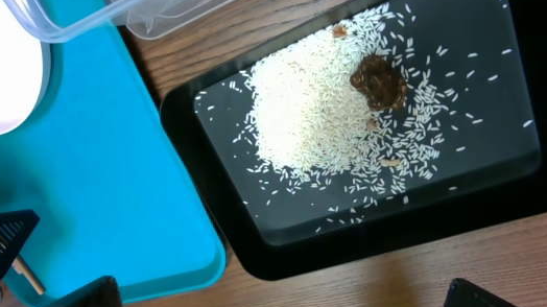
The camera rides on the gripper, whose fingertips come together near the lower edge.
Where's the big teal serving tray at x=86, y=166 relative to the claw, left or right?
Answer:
left
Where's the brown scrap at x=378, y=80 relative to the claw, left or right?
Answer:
right
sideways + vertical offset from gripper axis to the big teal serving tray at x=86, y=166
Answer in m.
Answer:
left: 0.199 meters; down: 0.066 meters
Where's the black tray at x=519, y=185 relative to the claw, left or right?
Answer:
right
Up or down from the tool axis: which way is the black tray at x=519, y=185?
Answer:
down
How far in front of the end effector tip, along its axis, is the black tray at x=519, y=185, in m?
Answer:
0.170 meters
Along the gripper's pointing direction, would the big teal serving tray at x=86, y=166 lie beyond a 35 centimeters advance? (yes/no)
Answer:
no
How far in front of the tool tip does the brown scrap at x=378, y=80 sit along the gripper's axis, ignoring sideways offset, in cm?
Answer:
17.3 centimeters
